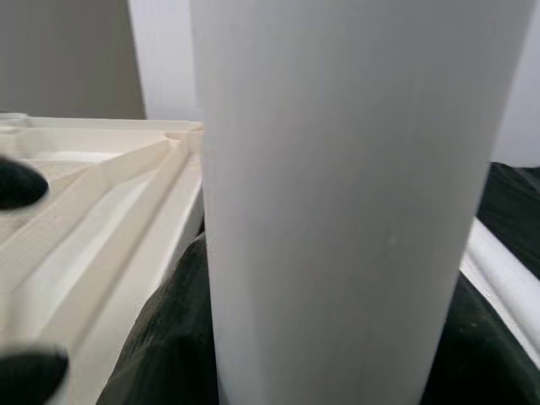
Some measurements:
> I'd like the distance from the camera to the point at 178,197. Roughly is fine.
0.32 m.
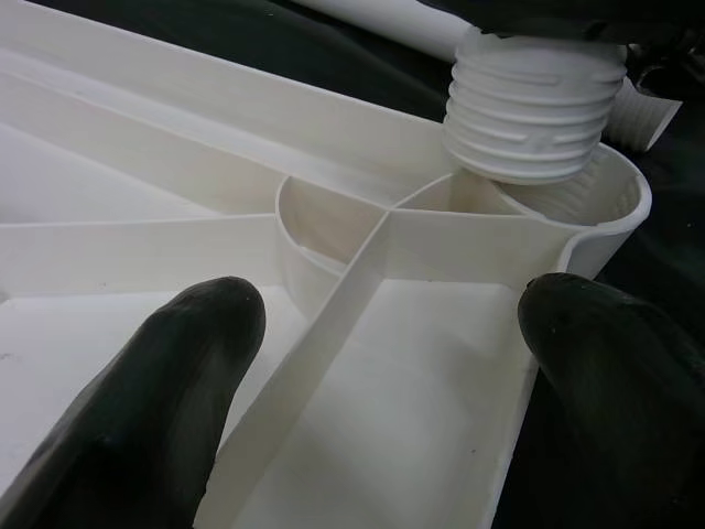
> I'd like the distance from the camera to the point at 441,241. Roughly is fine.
0.15 m.
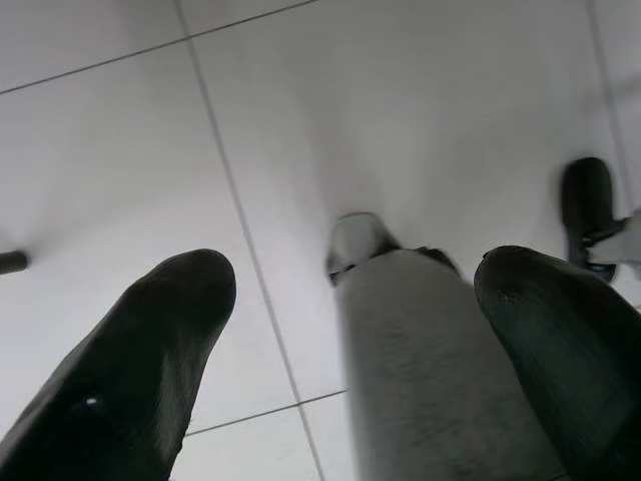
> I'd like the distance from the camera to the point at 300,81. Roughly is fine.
0.57 m.
